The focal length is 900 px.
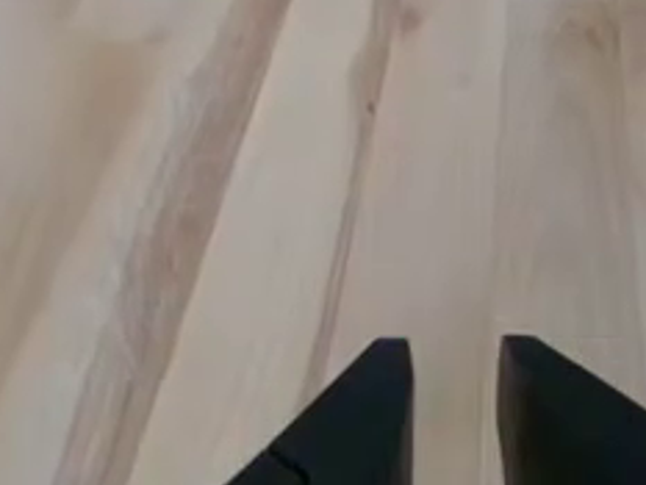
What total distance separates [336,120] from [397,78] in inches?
1.37

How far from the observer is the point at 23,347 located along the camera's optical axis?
27.9 centimetres

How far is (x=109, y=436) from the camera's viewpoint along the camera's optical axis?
10.12 inches

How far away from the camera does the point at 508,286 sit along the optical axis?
0.28 metres

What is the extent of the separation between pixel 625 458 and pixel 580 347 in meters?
0.20

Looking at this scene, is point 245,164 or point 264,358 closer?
point 264,358

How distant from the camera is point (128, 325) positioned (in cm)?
28.2

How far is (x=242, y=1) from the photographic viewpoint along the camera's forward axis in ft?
1.30

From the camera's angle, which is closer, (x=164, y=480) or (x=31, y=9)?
(x=164, y=480)

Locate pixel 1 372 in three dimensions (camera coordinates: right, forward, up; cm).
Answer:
(-9.6, 27.3, -3.9)

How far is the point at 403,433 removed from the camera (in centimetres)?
8.0

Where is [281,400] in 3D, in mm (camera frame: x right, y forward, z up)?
(-12, 261, -46)

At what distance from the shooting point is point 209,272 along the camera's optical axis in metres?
0.29

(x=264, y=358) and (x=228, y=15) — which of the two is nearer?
(x=264, y=358)

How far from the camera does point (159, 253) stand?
301 mm

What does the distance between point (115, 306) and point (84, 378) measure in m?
0.03

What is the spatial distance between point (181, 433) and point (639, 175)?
0.18 metres

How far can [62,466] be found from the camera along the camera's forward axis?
9.90 inches

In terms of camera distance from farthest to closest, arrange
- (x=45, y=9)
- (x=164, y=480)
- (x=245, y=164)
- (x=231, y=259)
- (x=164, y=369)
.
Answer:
(x=45, y=9) > (x=245, y=164) > (x=231, y=259) > (x=164, y=369) > (x=164, y=480)

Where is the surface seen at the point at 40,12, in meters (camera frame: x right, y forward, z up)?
(-0.125, 0.398, 0.102)

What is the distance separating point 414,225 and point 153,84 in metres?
0.13

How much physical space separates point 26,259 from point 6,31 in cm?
13.5

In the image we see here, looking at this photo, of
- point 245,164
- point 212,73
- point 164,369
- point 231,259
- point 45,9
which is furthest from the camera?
point 45,9
